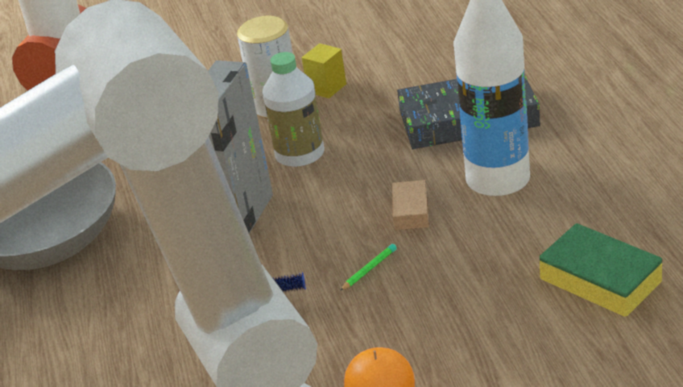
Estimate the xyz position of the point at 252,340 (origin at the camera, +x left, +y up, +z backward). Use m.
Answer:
(0.074, -0.123, -1.063)

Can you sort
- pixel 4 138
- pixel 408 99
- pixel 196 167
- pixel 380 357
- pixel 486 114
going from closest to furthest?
pixel 4 138 < pixel 196 167 < pixel 380 357 < pixel 486 114 < pixel 408 99

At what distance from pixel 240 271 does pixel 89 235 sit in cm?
45.6

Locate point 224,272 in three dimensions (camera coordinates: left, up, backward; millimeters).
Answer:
(95, -64, -1034)

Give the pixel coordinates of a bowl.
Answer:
[59,222]

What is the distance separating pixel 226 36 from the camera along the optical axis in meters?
1.882

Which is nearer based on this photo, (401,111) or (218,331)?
(218,331)

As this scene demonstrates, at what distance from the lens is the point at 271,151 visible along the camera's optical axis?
5.322 feet

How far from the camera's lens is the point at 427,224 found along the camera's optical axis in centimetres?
145.1

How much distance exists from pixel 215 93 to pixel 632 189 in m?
0.687

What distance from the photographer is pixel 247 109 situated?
4.756 feet

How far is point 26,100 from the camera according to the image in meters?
0.925

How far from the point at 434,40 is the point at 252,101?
42.1 cm

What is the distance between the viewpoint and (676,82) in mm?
1627

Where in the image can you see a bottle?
[292,113]

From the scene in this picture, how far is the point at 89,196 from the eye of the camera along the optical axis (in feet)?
5.113

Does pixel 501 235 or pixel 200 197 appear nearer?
pixel 200 197

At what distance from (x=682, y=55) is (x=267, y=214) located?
0.598 meters

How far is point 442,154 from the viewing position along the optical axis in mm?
1567
